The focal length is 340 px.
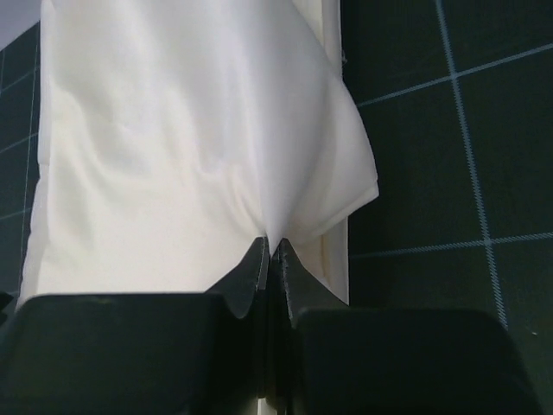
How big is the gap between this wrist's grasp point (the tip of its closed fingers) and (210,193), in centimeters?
5.9

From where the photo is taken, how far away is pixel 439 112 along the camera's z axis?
217 millimetres

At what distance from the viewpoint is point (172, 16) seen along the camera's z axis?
0.679 feet

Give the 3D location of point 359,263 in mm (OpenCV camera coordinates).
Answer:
(56, 38, 229)

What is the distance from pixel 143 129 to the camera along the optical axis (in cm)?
21.0

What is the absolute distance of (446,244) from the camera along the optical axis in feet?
0.67

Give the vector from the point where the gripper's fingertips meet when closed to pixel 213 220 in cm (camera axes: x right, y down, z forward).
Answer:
(-3.3, -1.0, 3.9)

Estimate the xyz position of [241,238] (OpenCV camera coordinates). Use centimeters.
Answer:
(-1.9, 1.7, 18.1)

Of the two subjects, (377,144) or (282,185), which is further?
(377,144)

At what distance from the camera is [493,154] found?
0.654 ft

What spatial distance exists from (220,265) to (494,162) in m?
0.17

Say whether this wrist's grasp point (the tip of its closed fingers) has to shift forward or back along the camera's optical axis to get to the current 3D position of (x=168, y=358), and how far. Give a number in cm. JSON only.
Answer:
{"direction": "back", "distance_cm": 11.7}

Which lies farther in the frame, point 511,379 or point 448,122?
point 448,122

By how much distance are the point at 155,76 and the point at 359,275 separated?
7.17 inches

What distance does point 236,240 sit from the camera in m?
0.18

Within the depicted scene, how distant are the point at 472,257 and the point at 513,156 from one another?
0.206 feet

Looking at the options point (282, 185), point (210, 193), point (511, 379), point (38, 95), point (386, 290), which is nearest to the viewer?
point (511, 379)

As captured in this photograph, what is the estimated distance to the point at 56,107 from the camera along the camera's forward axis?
0.781 ft

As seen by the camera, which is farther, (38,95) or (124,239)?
(38,95)

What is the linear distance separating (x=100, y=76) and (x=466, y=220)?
25.4 centimetres

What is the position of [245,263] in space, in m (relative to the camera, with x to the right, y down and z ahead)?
(-0.011, 0.019, 0.116)

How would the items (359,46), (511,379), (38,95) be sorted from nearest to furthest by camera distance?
1. (511,379)
2. (359,46)
3. (38,95)

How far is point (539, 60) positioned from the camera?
0.20 m

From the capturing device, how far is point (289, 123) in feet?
0.54

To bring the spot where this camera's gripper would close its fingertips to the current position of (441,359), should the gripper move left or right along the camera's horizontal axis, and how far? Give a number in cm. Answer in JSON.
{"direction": "right", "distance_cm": 1.8}

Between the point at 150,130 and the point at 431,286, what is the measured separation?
0.20 m

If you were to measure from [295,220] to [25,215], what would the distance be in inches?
18.01
